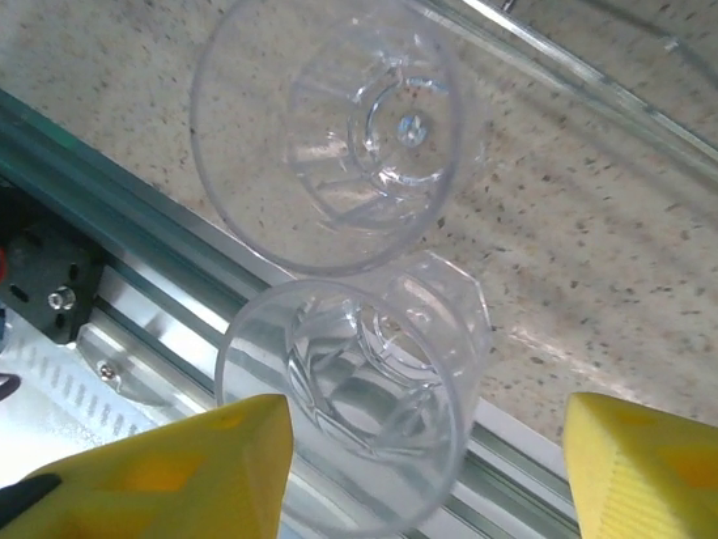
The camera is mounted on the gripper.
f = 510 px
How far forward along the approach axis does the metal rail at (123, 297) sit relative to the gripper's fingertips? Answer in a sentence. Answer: The metal rail at (123, 297) lies ahead of the gripper tips, along the gripper axis, by 179 mm.
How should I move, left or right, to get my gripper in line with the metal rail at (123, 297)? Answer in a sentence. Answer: With the gripper as reference, the metal rail at (123, 297) sits to the left.
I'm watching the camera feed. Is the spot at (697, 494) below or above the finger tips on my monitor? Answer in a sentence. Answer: The spot at (697, 494) appears below the finger tips in the frame.
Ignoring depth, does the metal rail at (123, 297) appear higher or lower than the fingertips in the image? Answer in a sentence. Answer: In the image, the metal rail at (123, 297) appears higher than the fingertips.
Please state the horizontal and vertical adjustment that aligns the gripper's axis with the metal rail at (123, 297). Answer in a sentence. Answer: The in-plane displacement from the gripper axis to the metal rail at (123, 297) amounts to 174 mm left and 94 mm down.
